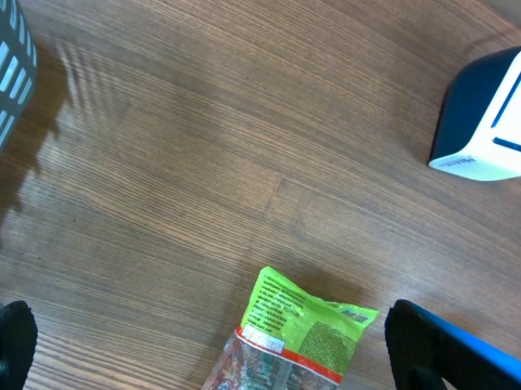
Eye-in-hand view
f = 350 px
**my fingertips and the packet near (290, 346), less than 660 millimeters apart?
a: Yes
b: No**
a

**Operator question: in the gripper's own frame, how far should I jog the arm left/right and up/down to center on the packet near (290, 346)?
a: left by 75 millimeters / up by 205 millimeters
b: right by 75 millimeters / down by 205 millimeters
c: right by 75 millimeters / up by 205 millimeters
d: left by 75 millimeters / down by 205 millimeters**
b

